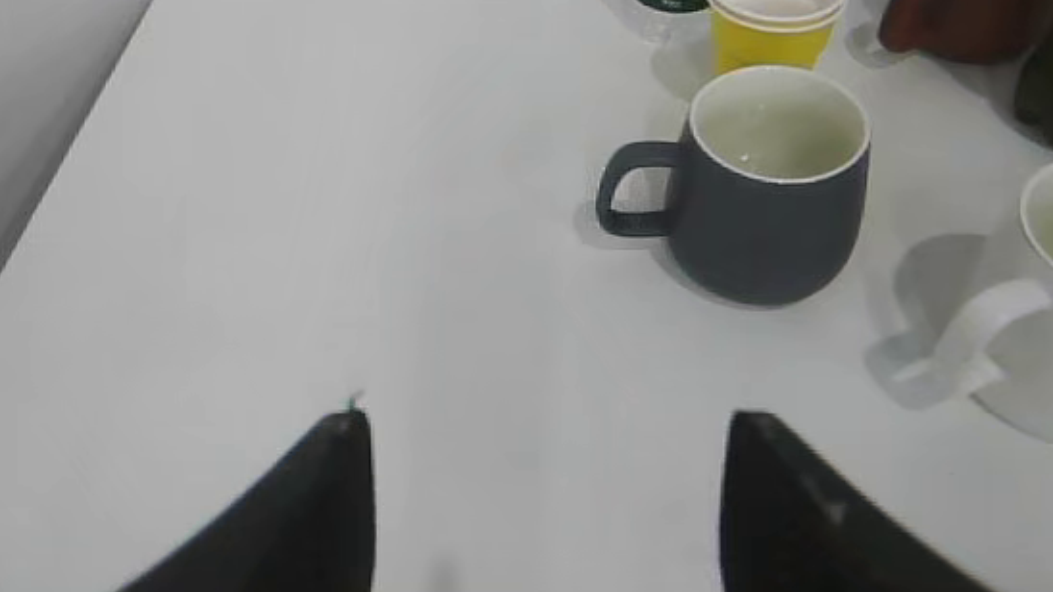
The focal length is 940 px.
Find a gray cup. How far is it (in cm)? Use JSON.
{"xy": [771, 183], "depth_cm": 38.0}
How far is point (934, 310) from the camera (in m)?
0.436
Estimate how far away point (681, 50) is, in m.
0.580
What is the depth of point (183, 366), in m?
0.424
